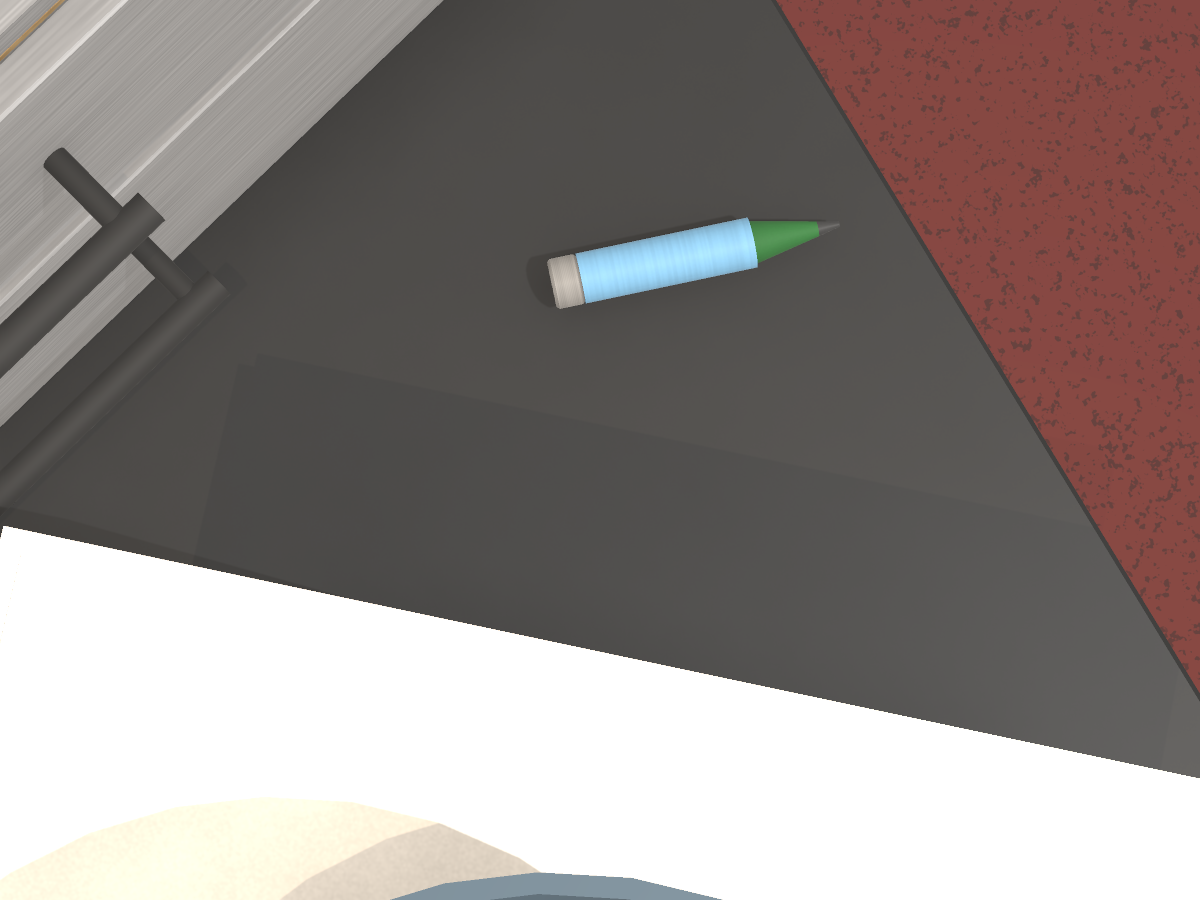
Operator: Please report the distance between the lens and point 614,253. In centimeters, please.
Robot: That's 86.2 cm.
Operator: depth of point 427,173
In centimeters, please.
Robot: Approximately 88.2 cm.
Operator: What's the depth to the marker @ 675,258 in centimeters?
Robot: 86.0 cm.
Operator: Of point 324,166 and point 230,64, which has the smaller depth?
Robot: Point 230,64, it seems.
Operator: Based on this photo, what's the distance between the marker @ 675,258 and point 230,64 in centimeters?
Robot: Best guess: 18.3 cm.
